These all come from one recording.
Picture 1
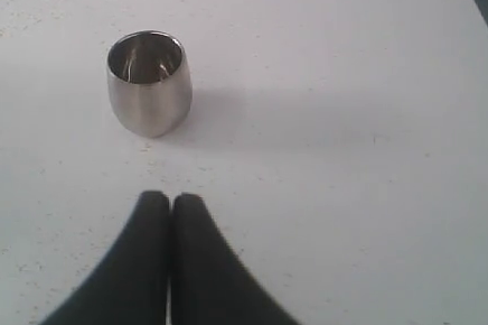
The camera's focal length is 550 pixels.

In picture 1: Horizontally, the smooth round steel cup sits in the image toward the left.
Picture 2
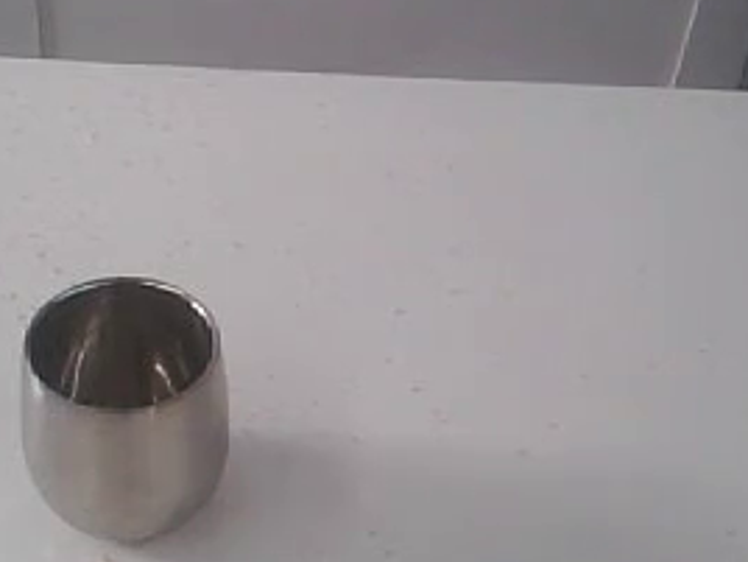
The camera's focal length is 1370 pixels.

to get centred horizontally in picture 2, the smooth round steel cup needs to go right.
